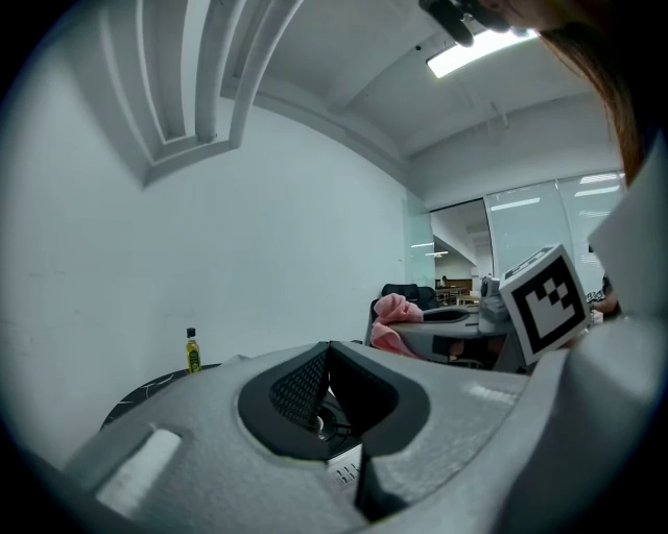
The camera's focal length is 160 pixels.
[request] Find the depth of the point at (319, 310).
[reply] Approx. 1.157 metres.
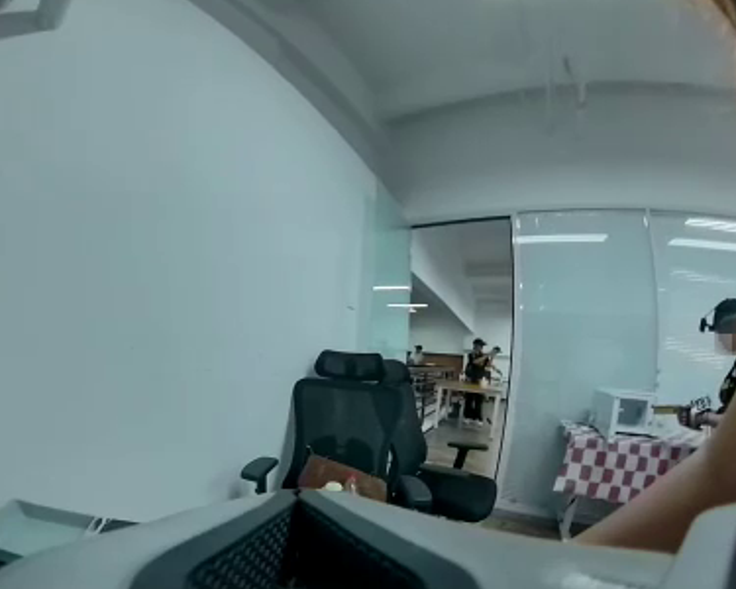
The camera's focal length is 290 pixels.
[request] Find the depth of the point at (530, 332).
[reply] Approx. 2.404 metres.
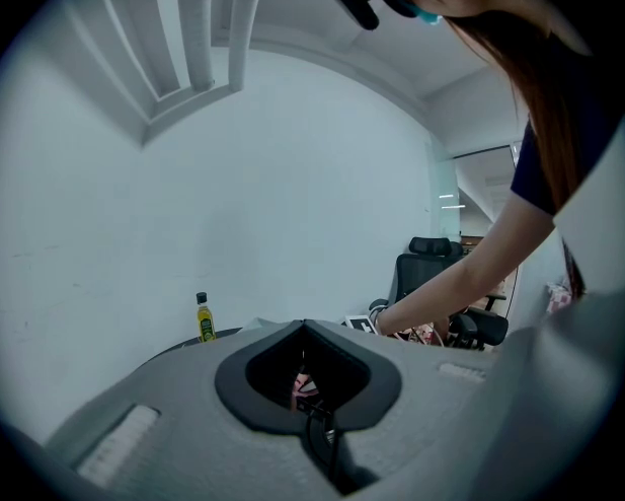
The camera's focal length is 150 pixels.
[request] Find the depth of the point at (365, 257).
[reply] Approx. 1.098 metres.
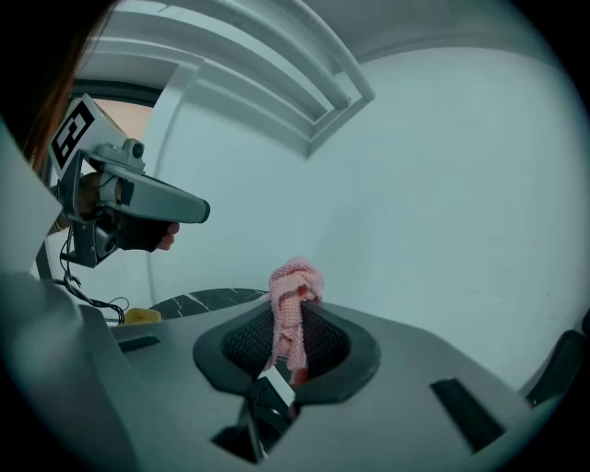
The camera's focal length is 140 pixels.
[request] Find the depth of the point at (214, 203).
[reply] Approx. 0.720 metres.
